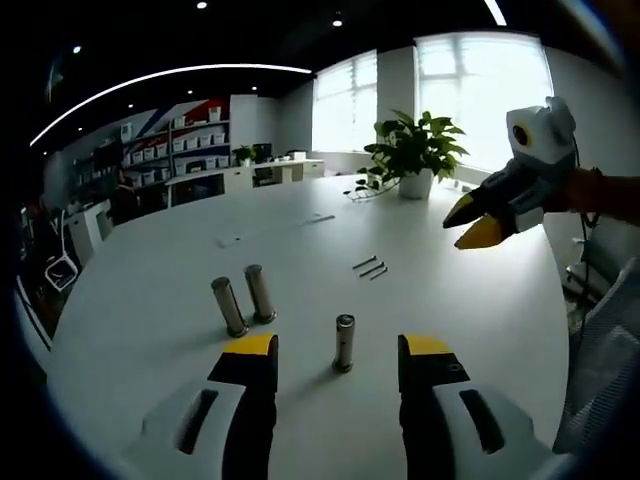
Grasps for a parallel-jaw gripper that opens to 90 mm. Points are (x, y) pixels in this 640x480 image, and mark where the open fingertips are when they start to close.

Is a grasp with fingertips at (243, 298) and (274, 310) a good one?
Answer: No

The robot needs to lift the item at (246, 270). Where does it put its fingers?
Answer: [[242, 293], [275, 293]]

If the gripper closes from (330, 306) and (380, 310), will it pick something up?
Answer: No

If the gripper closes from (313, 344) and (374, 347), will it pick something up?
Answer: Yes

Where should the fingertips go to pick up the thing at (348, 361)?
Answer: [[322, 343], [366, 346]]

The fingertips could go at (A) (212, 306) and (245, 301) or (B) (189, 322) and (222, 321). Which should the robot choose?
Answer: A

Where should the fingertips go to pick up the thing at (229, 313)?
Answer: [[215, 315], [243, 301]]

